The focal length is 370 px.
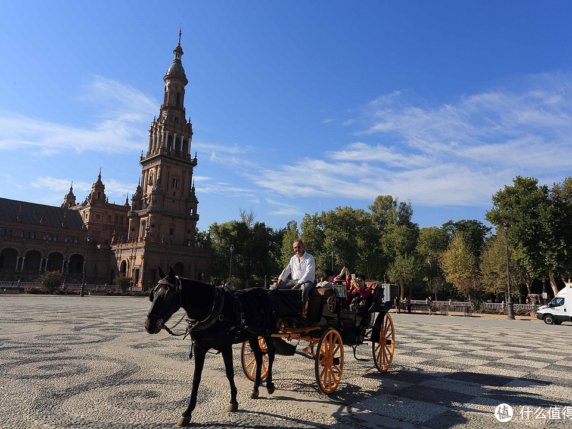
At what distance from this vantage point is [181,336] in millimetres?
13054

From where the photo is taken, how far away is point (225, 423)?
469cm

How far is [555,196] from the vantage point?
3753cm

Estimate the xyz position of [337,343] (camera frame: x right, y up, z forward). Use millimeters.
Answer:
(991, -2494, 7142)

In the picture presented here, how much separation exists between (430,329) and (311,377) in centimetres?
1220

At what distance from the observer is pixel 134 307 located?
2645 centimetres

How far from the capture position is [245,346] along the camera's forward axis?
7133mm

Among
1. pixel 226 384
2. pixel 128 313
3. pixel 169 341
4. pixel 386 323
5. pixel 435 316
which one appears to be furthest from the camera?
pixel 435 316

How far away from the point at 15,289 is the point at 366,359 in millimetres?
42981

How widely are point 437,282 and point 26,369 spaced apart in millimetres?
57247

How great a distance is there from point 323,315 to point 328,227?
48943 mm

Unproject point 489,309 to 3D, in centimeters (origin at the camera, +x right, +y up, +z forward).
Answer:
(2108, -987, 3887)

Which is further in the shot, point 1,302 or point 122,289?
point 122,289

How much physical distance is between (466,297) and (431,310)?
16988mm

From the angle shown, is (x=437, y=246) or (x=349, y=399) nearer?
(x=349, y=399)

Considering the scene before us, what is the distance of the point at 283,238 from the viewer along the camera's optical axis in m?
62.1

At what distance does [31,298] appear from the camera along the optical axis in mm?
30367

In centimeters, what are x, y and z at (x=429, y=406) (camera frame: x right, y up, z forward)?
(217, -291, 565)

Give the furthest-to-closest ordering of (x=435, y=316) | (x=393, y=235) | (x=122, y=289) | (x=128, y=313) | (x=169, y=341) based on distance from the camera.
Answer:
(x=393, y=235), (x=122, y=289), (x=435, y=316), (x=128, y=313), (x=169, y=341)

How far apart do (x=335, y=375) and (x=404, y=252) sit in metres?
51.3

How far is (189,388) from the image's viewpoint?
611cm

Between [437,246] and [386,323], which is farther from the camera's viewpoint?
[437,246]

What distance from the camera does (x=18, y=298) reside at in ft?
96.7
